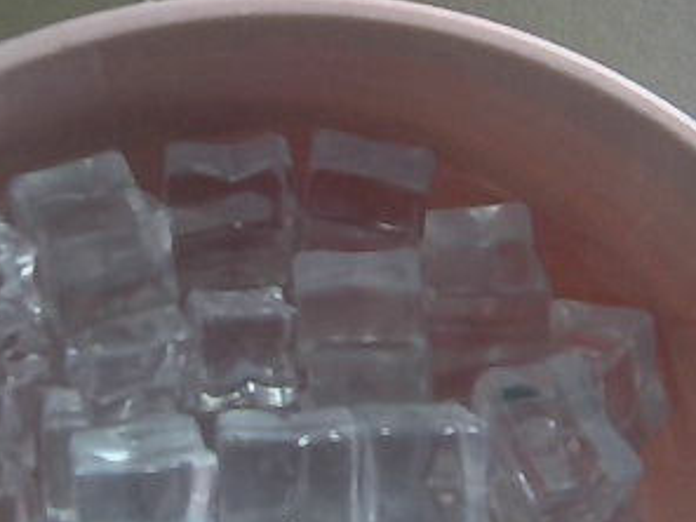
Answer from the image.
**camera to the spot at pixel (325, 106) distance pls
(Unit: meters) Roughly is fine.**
Roughly 0.19 m.

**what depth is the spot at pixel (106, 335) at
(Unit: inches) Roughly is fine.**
Roughly 7 in.

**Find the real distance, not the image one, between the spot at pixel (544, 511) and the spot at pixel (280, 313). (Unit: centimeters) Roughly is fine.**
Roughly 6 cm.

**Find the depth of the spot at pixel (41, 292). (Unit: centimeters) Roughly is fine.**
Roughly 19 cm.

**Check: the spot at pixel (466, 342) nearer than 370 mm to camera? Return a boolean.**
True

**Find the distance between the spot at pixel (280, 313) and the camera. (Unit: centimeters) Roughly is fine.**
Roughly 19 cm.

